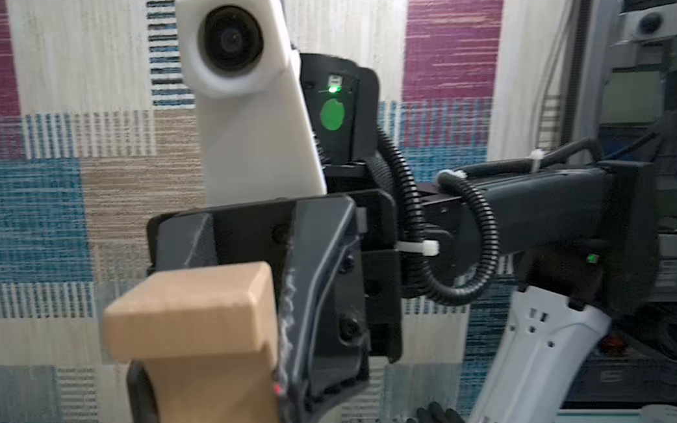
What depth does the camera see the point at (x=461, y=111) at?
Answer:
The camera depth at the point at (x=461, y=111) is 70.5 centimeters.
how far away is the point at (x=134, y=38) from the camera in this shot
Answer:
The z-distance from the camera to the point at (x=134, y=38) is 58.2 centimeters.
which is nearer, the point at (x=508, y=242) or the point at (x=13, y=71)
Answer:
Of the point at (x=13, y=71) and the point at (x=508, y=242), the one nearer the lens is the point at (x=508, y=242).
